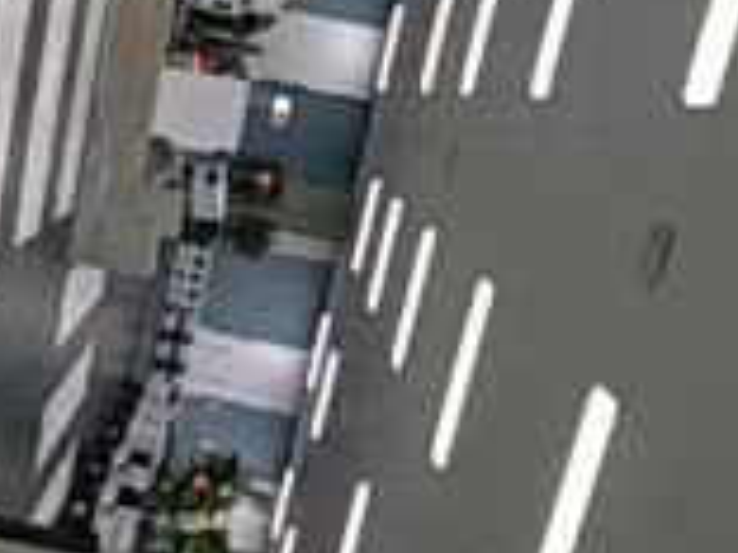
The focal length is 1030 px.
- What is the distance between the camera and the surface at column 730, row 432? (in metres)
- 3.378 m
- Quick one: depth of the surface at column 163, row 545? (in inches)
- 409.3 in
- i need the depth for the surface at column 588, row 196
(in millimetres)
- 5246 mm
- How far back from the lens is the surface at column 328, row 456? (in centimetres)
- 1134.8 cm
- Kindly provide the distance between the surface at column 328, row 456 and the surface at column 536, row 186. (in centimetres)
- 595.2 cm
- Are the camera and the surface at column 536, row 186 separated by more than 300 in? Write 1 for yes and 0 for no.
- 0
